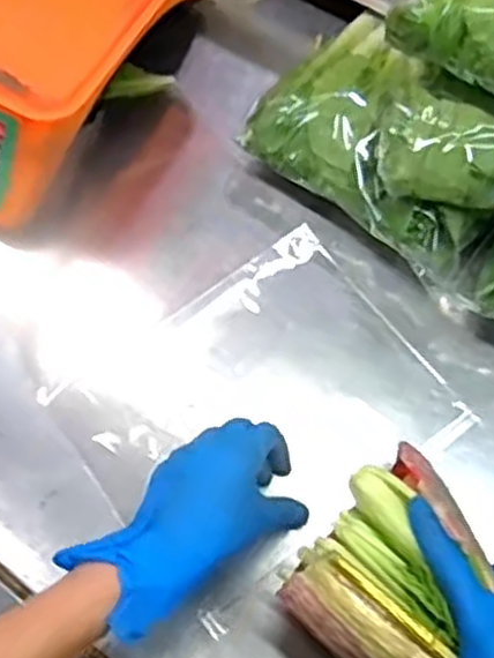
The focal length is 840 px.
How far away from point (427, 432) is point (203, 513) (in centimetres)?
18.6

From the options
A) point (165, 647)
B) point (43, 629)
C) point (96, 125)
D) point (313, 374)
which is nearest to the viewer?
point (43, 629)

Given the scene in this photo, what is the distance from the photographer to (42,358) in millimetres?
626

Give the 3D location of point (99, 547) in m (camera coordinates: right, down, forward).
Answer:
(-0.084, 0.123, 0.484)

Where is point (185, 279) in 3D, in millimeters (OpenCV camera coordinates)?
(-48, -39, 655)

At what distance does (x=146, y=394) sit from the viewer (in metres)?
0.619

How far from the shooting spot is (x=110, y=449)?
607 millimetres

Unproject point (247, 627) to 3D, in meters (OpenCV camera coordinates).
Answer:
(0.000, 0.191, 0.556)

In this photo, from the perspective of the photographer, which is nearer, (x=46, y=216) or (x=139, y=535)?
(x=139, y=535)

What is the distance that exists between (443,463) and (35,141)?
0.380 meters

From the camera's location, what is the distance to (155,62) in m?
0.737

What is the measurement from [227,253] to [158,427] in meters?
0.148

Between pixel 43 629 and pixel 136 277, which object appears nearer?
pixel 43 629

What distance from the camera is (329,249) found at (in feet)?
2.171

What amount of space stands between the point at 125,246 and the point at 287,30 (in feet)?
0.934

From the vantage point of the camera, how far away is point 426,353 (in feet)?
2.073

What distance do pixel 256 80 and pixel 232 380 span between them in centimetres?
28.5

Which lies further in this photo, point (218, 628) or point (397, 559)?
point (218, 628)

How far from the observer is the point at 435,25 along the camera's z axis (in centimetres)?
53.6

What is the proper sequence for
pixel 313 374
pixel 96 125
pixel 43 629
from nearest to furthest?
pixel 43 629, pixel 313 374, pixel 96 125

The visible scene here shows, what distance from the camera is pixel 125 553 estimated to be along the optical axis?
0.471 m

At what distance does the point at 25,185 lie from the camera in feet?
2.095

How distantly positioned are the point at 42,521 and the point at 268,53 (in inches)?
19.06
